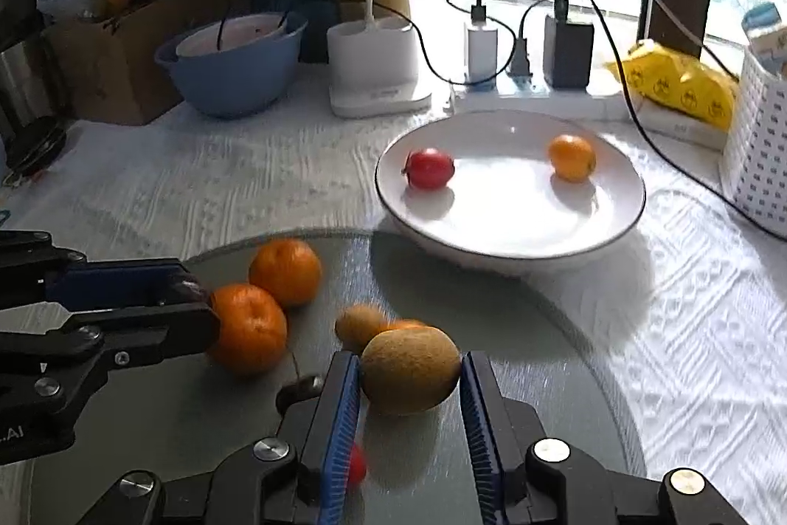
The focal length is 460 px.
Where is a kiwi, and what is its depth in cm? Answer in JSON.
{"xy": [408, 366], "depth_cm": 11.2}
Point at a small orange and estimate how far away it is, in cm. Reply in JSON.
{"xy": [571, 156], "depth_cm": 29.5}
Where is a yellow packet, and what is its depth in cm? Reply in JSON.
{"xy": [666, 76], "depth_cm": 34.7}
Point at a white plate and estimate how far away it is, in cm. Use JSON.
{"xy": [502, 213], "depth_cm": 28.8}
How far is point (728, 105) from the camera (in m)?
0.314
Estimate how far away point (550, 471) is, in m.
0.071
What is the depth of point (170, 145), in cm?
40.3
